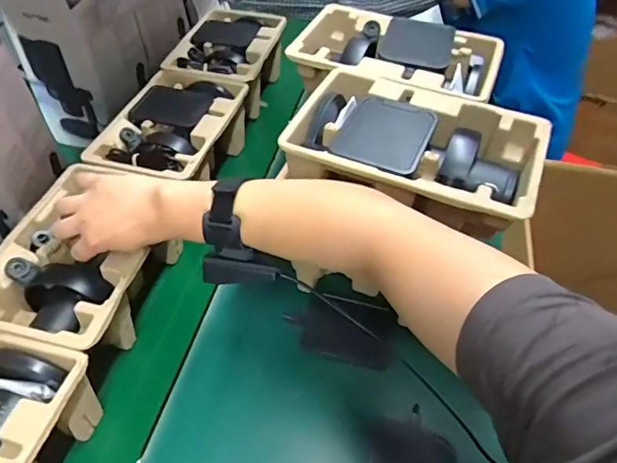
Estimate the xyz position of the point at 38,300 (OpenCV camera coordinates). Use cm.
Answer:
(-28.6, 7.4, 50.6)

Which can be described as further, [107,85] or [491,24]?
[491,24]

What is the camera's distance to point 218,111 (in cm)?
66.6

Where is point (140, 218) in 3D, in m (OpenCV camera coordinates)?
(-0.154, -0.012, 0.437)

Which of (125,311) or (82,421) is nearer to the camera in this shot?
(82,421)

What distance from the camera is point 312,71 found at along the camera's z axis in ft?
1.834

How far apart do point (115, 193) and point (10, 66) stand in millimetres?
239

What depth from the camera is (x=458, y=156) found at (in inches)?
18.30

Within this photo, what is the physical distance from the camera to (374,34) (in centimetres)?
59.7

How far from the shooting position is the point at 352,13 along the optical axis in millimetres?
613

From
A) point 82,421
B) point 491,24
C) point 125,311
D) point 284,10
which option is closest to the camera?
point 82,421

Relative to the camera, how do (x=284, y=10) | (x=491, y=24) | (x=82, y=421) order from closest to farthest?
1. (x=82, y=421)
2. (x=284, y=10)
3. (x=491, y=24)

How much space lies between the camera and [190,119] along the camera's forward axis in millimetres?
643

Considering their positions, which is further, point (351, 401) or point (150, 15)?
point (150, 15)

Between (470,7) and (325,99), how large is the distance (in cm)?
37.0

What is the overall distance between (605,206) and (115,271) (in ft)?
2.326

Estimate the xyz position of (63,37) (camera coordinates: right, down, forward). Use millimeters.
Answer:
(-321, -255, 626)

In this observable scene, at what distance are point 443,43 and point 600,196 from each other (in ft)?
1.197

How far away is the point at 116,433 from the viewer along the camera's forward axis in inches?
19.80

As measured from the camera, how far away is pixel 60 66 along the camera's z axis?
661mm

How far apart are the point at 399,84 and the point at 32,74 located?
53.0cm

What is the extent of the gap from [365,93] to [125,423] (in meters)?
0.434

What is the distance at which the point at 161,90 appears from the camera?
27.29 inches
